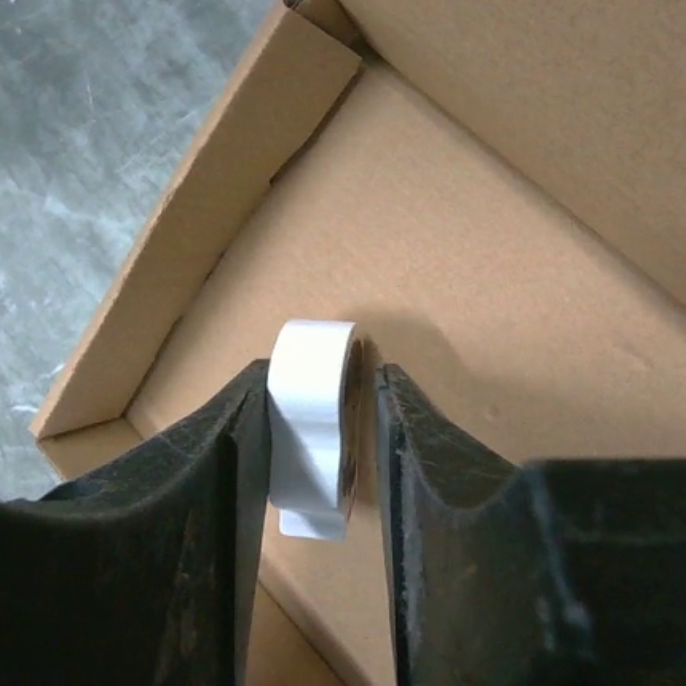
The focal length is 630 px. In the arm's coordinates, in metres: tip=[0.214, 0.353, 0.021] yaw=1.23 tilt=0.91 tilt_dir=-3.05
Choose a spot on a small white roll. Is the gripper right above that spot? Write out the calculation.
Small white roll: pixel (315, 358)
Spot straight below the gripper: (337, 369)
Gap right in the image ≈ 0.003 m
Gap up in the image ≈ 0.005 m
Image right, in the arm's axes = (cos(yaw), sin(yaw)) = (cos(1.23), sin(1.23)) = (0.334, 0.942)
Image up, in the arm's axes = (-sin(yaw), cos(yaw)) = (-0.942, 0.334)
Move = gap right · image right + gap up · image up = 0.003 · (0.334, 0.942) + 0.005 · (-0.942, 0.334) = (-0.004, 0.004) m
Goal = tip + move = (0.214, 0.353) + (-0.004, 0.004) = (0.210, 0.357) m
Length of the move = √((-0.004)² + 0.004²) = 0.006 m
Lined up (within 0.02 m)? 0.006 < 0.02, so yes
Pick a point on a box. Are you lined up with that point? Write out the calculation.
Box: pixel (535, 150)
Spot straight below the gripper: (337, 369)
Gap right in the image ≈ 0.047 m
Gap up in the image ≈ 0.048 m
Image right, in the arm's axes = (cos(yaw), sin(yaw)) = (cos(1.23), sin(1.23)) = (0.334, 0.942)
Image up, in the arm's axes = (-sin(yaw), cos(yaw)) = (-0.942, 0.334)
Move = gap right · image right + gap up · image up = 0.047 · (0.334, 0.942) + 0.048 · (-0.942, 0.334) = (-0.030, 0.060) m
Goal = tip + move = (0.214, 0.353) + (-0.030, 0.060) = (0.184, 0.413) m
Length of the move = √((-0.030)² + 0.060²) = 0.067 m
Lined up (within 0.02 m)? 0.067 ≥ 0.02, so no
